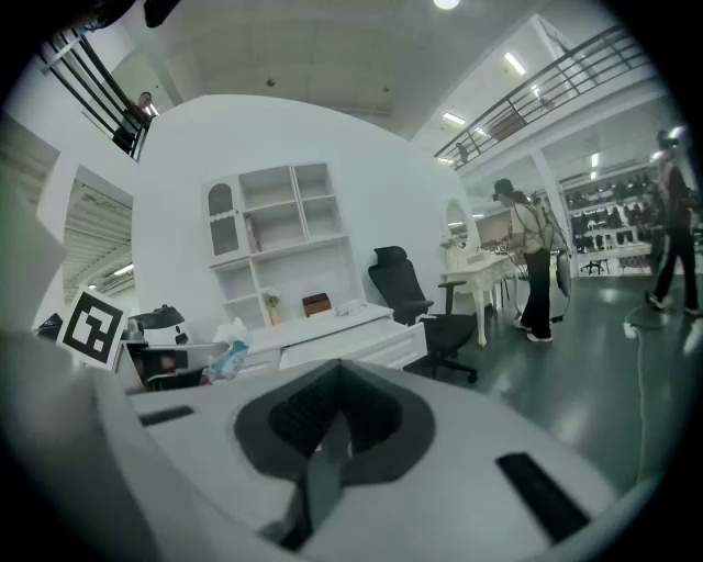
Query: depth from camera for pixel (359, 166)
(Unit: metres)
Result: 1.419 m
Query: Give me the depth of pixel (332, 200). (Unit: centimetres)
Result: 118.0 cm
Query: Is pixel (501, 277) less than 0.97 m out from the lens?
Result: no
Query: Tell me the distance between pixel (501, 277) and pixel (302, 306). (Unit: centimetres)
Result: 203.1 cm
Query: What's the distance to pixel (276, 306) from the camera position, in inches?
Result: 44.7 in
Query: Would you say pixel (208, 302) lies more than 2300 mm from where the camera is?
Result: no
